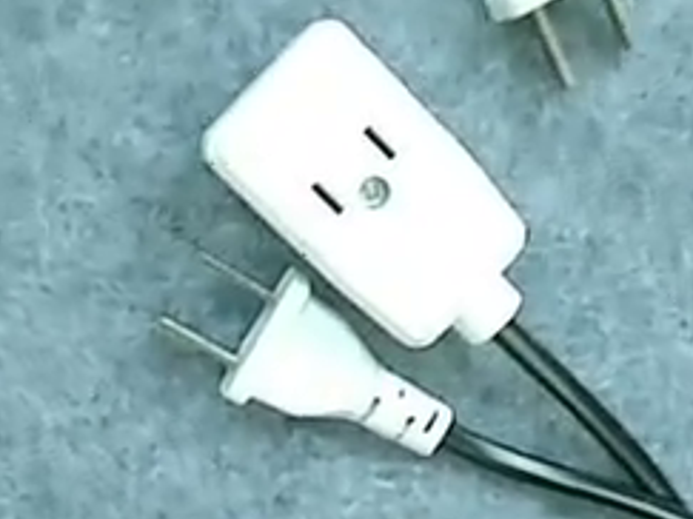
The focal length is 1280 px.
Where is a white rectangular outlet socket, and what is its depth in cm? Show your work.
Position in the image: (332, 146)
Edge pixels: (258, 77), (474, 293)
Size in pixels = sqrt((474 - 258)^2 + (293 - 77)^2) = 305 px
Physical size ≈ 4.8 cm
Depth = focal length * physical size / size in pixels = 1280 * 4.8 / 305 = 20.1 cm
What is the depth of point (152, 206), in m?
0.22
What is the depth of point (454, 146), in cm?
20.5
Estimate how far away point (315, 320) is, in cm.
21.4
